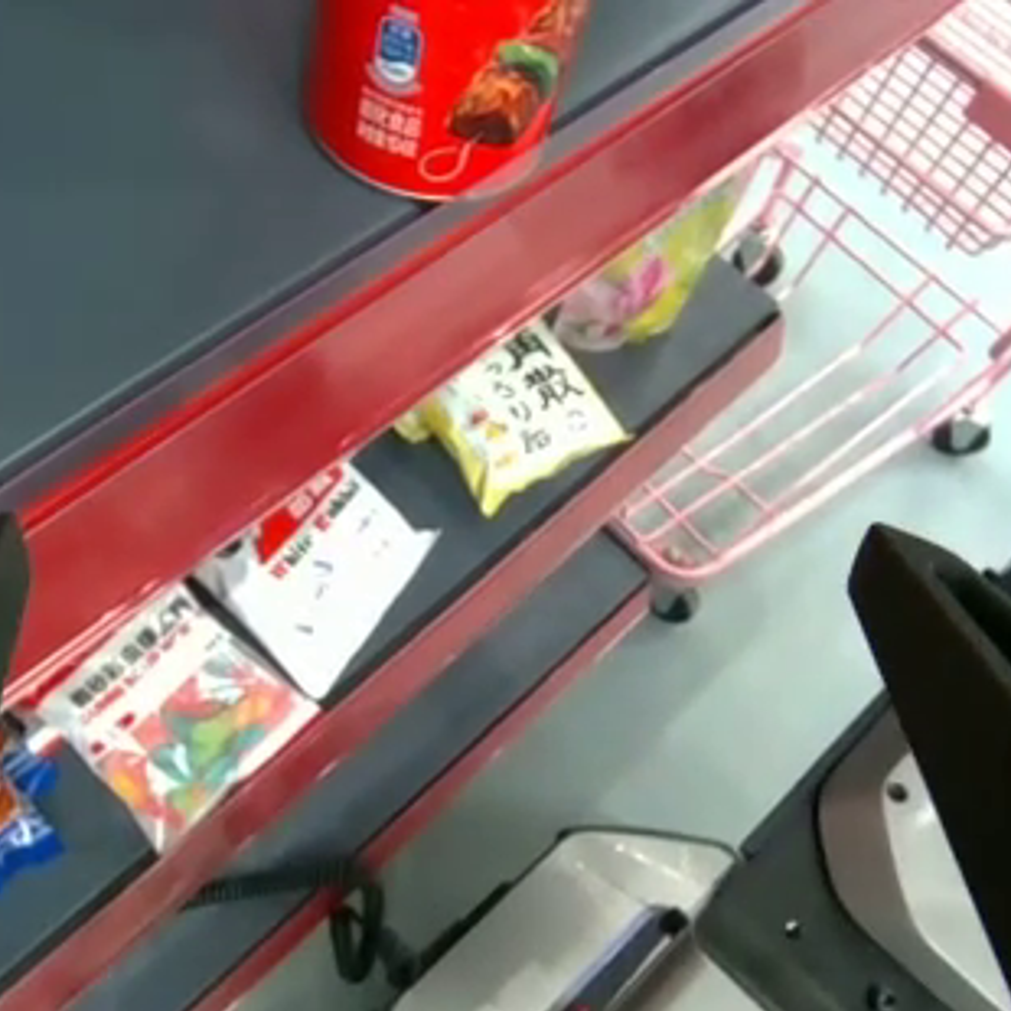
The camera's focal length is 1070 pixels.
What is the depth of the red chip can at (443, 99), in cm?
26.8
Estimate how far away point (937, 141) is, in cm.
76.2
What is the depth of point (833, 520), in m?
1.377
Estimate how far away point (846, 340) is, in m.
1.503
